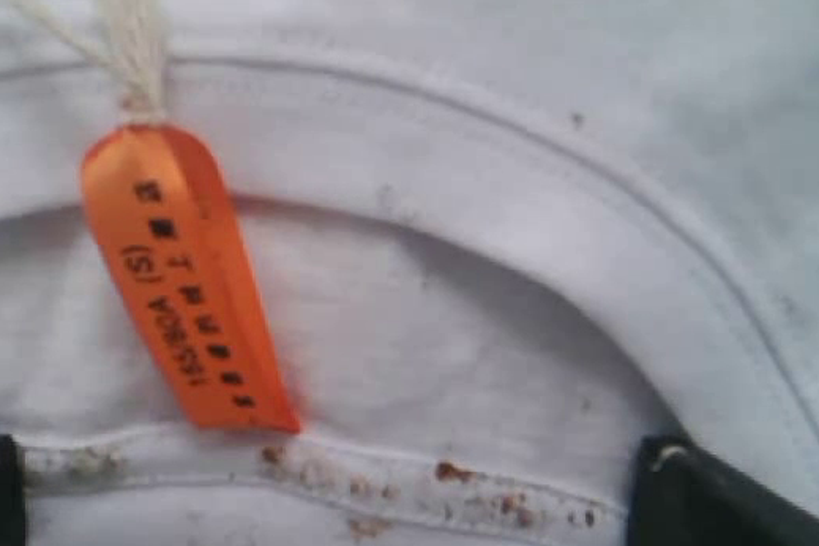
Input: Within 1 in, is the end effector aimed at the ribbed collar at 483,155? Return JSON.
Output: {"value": false}
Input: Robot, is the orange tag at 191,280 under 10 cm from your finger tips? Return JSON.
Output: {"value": true}
